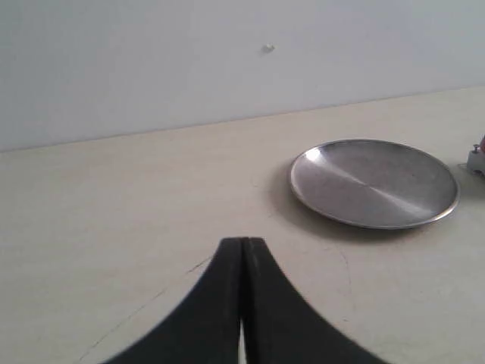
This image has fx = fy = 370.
tool tip to the plate @ (375, 183): 396 mm
